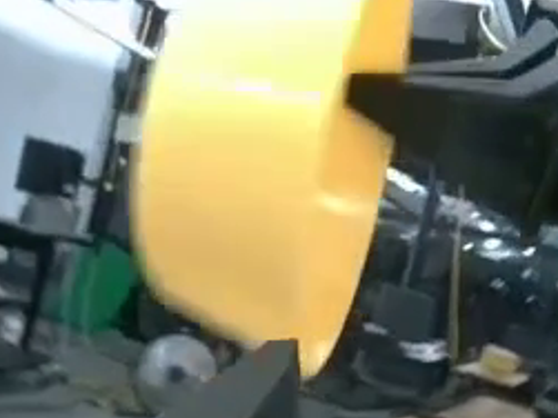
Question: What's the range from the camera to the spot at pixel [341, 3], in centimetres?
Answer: 17.9

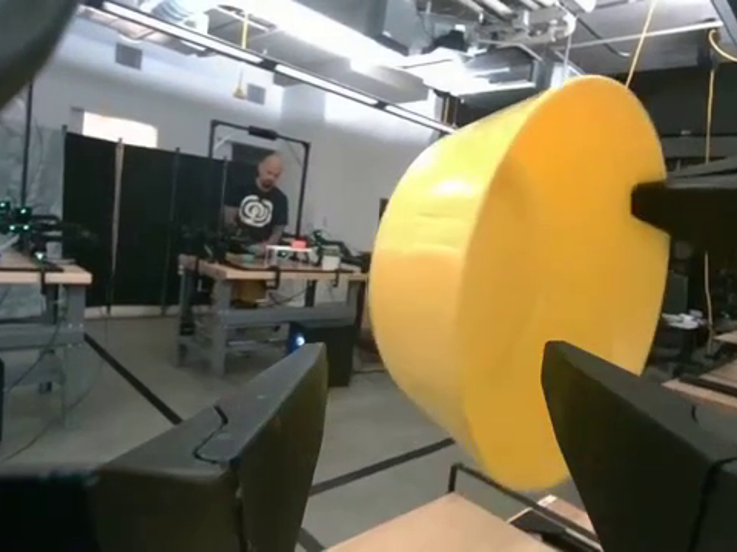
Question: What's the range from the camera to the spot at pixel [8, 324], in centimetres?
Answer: 270.4

